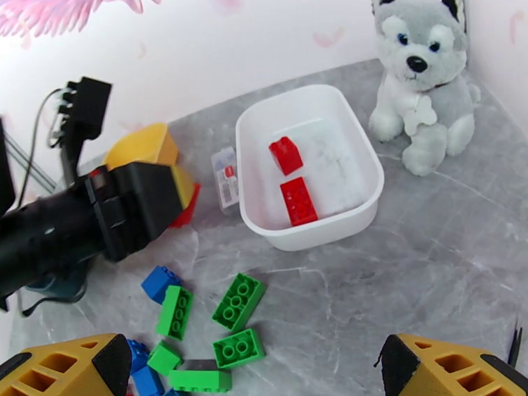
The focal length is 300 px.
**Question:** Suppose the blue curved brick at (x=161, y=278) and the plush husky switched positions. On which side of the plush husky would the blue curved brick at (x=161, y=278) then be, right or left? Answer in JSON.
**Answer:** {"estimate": "right"}

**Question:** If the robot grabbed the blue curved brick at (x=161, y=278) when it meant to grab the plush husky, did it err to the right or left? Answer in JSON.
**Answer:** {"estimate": "left"}

